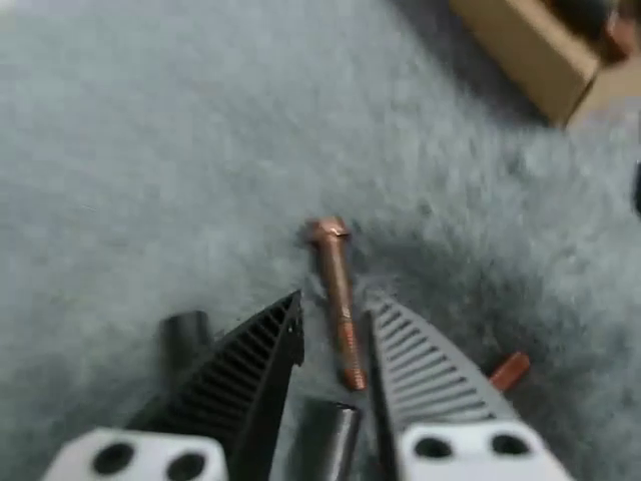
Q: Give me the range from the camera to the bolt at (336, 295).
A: 20.3 centimetres from the camera.
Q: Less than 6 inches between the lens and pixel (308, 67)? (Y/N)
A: N
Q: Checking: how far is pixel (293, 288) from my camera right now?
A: About 21.7 centimetres.
